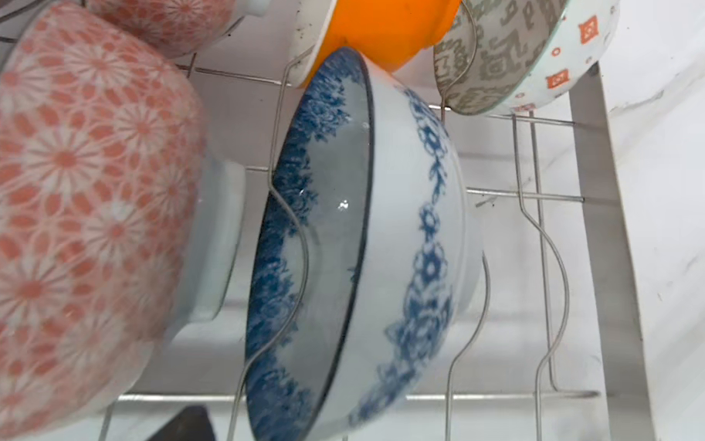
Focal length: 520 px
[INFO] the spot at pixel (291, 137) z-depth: 0.218 m
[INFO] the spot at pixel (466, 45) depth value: 0.269 m
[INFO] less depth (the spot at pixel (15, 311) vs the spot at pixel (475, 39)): The spot at pixel (15, 311)
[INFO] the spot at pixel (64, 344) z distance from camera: 0.134 m
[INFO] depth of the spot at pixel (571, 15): 0.171 m
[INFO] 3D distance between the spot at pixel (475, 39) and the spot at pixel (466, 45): 0.006 m
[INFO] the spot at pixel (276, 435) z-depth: 0.169 m
